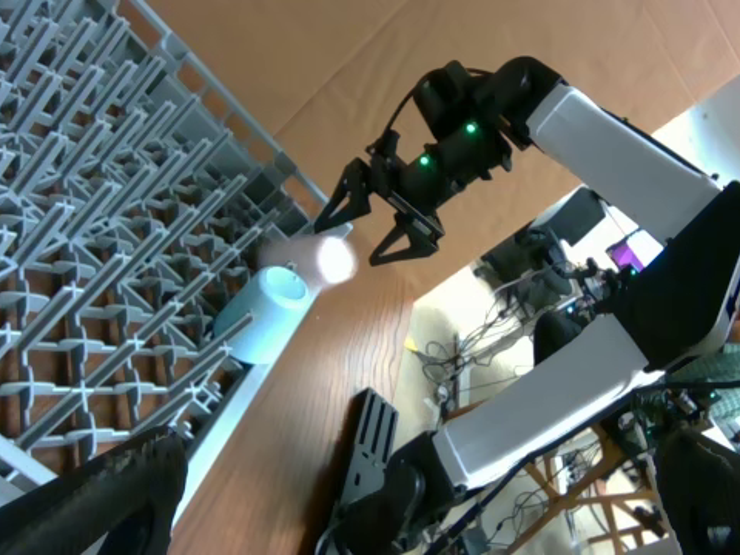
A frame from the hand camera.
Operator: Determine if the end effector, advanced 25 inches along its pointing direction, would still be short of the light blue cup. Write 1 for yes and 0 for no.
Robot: 0
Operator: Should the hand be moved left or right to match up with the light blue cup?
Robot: left
